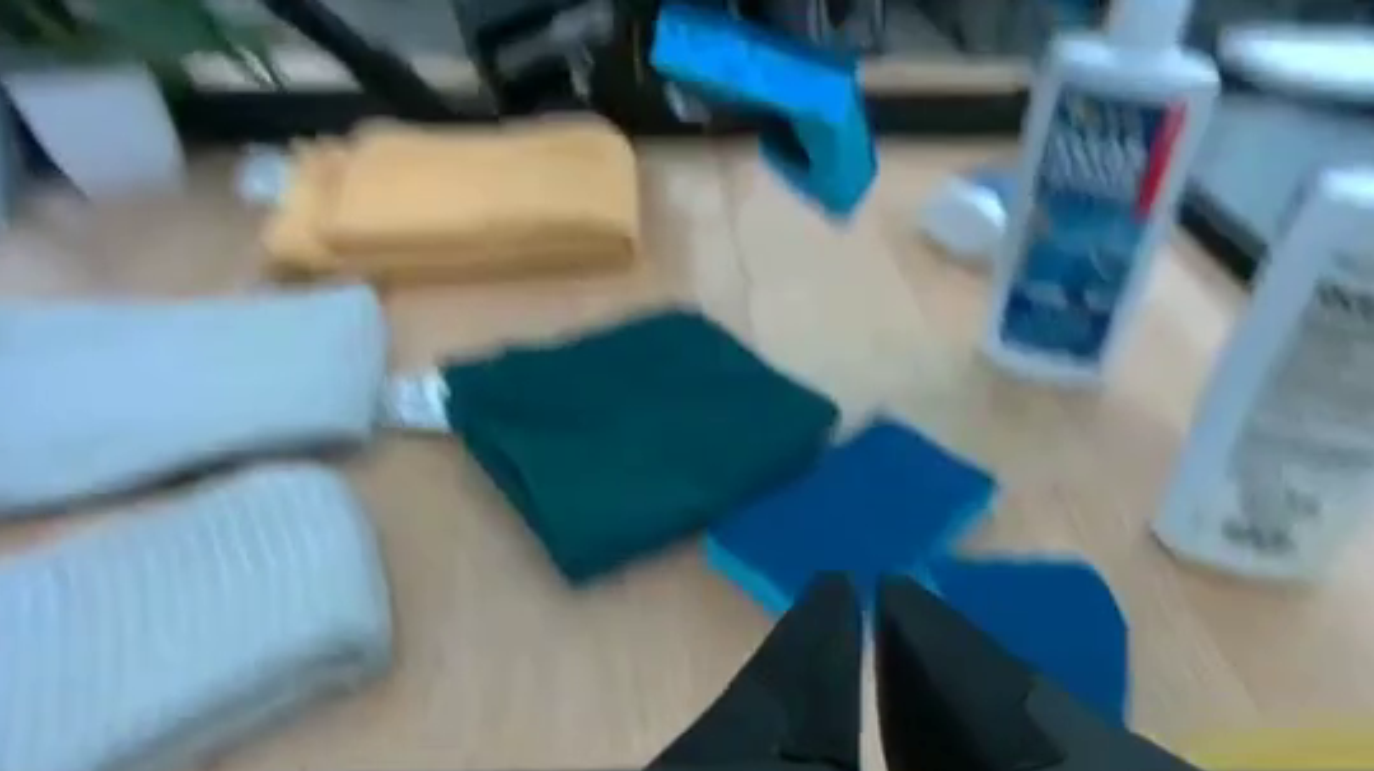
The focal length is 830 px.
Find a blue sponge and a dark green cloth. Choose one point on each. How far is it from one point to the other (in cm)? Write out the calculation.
Blue sponge: at (866, 517), depth ≈ 31.5 cm
Dark green cloth: at (634, 428), depth ≈ 33.4 cm
Difference in the image plane ≈ 9.8 cm
Depth difference = 33.4 - 31.5 = 1.9 cm
Distance = √(difference in the image plane² + depth difference²) = √(9.8² + 1.9²) = 10.0 cm
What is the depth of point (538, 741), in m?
0.256
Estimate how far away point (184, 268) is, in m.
0.445
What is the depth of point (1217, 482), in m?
0.302
